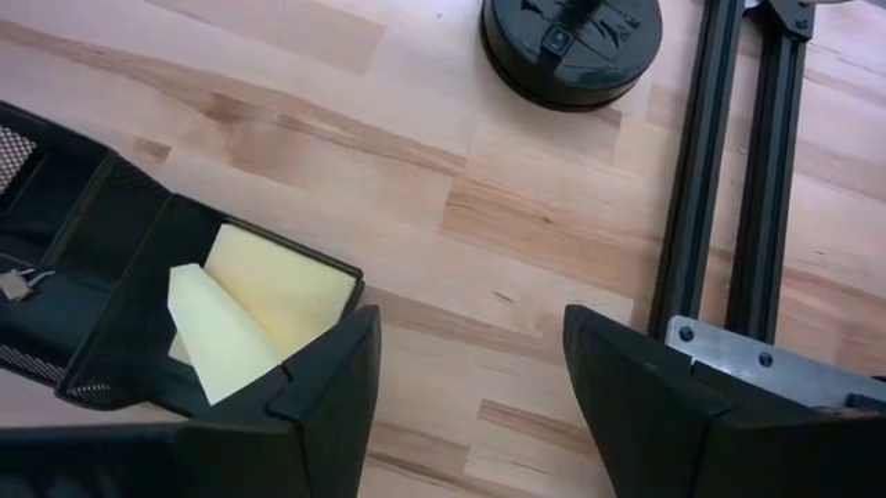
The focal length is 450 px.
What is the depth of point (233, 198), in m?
0.275
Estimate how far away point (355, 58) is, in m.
0.306
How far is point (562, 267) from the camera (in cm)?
29.8
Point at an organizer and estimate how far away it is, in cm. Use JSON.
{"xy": [97, 226], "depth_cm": 17.9}
